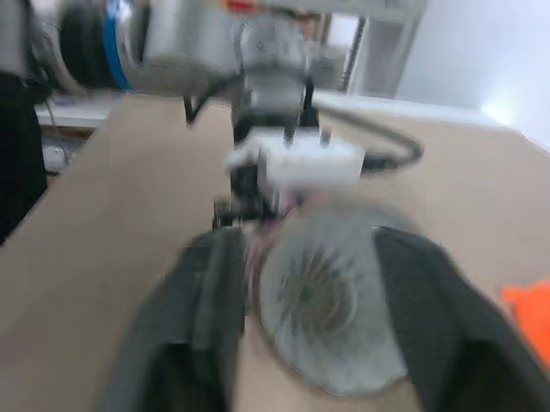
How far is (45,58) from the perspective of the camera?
0.240 metres

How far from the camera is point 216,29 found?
0.736 ft

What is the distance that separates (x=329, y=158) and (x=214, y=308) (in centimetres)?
11.3

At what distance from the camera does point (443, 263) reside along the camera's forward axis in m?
0.073

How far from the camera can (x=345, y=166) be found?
164mm

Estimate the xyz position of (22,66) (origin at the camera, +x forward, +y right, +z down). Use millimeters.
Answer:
(240, -182, -100)

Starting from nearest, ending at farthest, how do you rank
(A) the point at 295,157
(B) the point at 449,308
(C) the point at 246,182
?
(B) the point at 449,308 → (A) the point at 295,157 → (C) the point at 246,182

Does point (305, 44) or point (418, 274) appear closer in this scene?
point (418, 274)

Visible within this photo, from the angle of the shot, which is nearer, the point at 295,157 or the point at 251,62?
the point at 295,157

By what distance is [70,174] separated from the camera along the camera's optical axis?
38.9 cm

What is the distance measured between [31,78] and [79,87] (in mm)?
38

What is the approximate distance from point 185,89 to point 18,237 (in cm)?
20.3

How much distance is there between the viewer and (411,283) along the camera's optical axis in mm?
75

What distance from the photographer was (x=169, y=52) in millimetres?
214

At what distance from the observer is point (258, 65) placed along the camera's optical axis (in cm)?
22.6

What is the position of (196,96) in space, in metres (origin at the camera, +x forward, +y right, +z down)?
(0.246, -0.058, -0.080)

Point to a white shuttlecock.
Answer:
[332,309]

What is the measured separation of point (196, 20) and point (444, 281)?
0.730 feet
